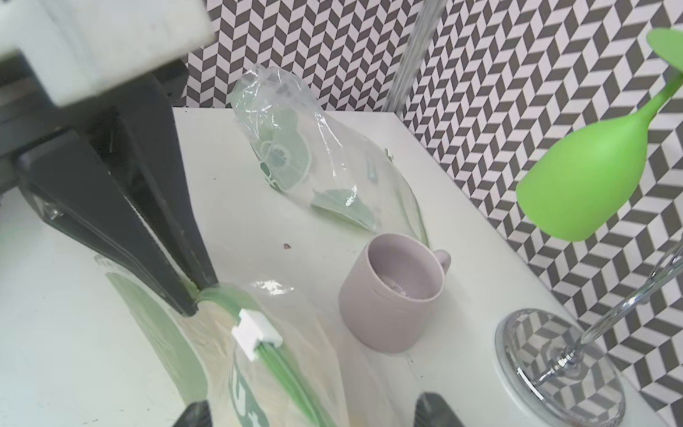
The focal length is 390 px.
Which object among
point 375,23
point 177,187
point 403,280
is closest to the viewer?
point 177,187

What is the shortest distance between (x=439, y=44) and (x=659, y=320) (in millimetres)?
535

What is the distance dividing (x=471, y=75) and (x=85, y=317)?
705mm

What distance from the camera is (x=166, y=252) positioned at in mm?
160

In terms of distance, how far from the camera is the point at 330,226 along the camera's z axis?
58.9 centimetres

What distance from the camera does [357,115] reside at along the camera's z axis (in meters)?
0.880

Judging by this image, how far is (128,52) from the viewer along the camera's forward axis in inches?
2.79

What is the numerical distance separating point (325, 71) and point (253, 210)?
0.390m

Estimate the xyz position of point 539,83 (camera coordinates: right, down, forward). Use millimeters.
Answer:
(292, -186, 639)

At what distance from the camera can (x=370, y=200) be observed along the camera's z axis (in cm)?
61.7

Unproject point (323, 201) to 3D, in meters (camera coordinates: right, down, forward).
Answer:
(-0.029, -0.017, 0.594)

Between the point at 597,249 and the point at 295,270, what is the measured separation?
40.4 centimetres

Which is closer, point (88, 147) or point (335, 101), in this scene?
point (88, 147)

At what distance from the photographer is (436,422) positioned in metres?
0.087

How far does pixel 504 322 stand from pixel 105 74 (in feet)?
1.863

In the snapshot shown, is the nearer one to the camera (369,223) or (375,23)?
(369,223)

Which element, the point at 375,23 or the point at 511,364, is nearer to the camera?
the point at 511,364

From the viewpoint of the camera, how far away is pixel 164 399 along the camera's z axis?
1.114ft

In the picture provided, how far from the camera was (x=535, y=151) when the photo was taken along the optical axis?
0.658 meters

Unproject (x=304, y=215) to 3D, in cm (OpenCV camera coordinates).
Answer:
(-5.7, 0.3, 58.4)

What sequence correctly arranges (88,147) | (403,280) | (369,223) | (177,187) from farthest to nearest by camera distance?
(369,223) > (403,280) > (177,187) > (88,147)

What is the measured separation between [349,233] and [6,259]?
0.430 metres

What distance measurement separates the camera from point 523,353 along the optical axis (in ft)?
1.705
